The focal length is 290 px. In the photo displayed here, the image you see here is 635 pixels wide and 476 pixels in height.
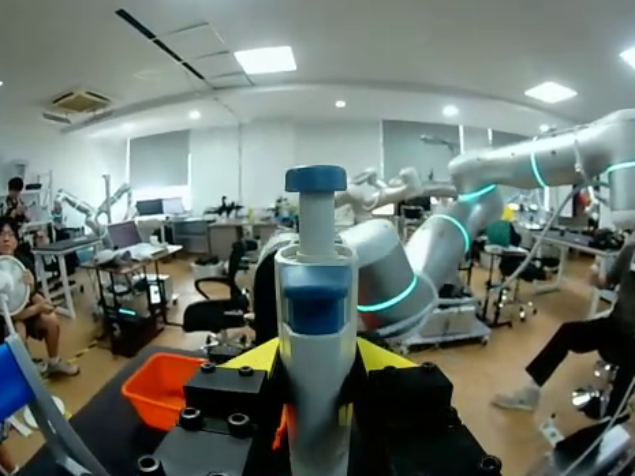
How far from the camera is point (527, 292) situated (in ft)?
9.27

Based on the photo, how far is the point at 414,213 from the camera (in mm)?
3946

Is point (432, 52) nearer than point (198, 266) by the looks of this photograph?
Yes

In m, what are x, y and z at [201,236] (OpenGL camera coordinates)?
(-2.181, 0.018, -5.160)

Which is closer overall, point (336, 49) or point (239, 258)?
point (239, 258)

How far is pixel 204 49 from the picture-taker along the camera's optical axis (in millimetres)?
2236

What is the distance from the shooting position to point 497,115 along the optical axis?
3865mm

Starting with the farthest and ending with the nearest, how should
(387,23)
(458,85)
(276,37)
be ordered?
(458,85) → (276,37) → (387,23)

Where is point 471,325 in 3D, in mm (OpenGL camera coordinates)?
(1209, -691, -1976)

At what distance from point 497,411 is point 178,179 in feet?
18.77

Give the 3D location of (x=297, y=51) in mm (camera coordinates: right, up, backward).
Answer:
(-205, 1896, -2497)

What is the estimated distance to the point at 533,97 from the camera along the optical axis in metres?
3.00

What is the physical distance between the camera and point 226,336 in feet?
6.37

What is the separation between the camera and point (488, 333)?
6.371ft

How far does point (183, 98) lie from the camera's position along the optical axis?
335.8 centimetres

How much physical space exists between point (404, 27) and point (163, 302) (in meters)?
3.31

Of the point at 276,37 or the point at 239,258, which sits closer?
the point at 239,258

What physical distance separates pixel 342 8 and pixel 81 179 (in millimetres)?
5243

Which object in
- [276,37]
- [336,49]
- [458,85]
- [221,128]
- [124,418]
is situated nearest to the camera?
[124,418]

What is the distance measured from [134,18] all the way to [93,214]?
5.867ft

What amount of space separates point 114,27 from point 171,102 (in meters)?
2.00

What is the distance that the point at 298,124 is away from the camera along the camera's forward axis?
4956mm

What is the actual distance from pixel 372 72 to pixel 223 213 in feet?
9.88
